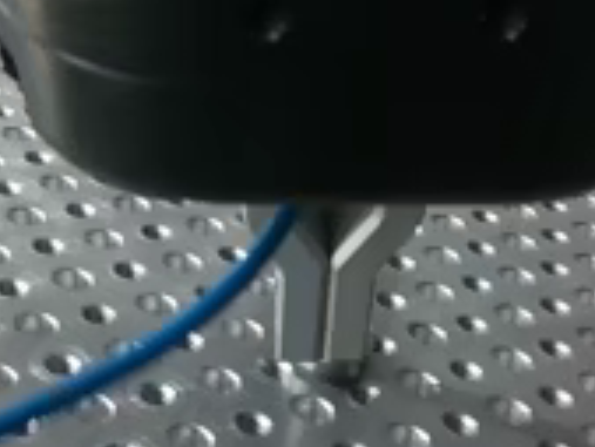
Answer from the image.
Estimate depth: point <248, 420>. Its depth is about 20.8 centimeters.
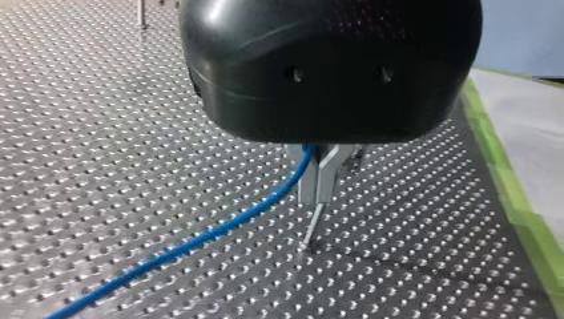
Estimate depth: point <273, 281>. Its depth is about 36.4 centimeters.
